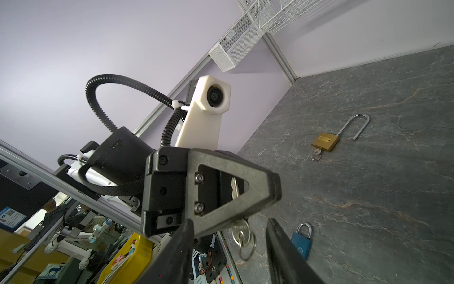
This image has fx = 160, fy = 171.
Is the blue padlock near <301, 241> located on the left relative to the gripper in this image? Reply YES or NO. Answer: NO
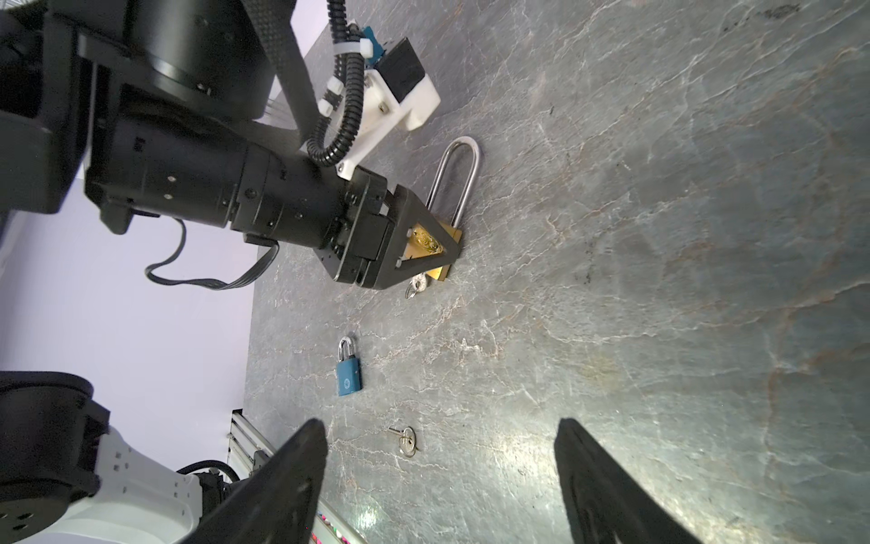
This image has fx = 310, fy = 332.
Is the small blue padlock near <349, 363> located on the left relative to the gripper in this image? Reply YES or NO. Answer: YES
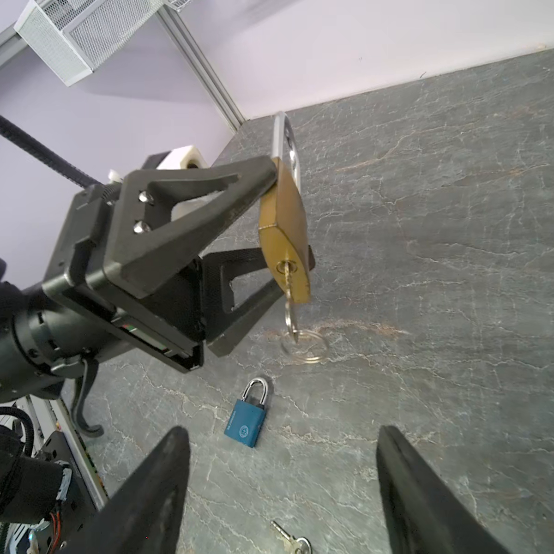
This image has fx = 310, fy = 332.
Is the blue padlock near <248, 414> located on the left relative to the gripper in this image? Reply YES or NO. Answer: YES
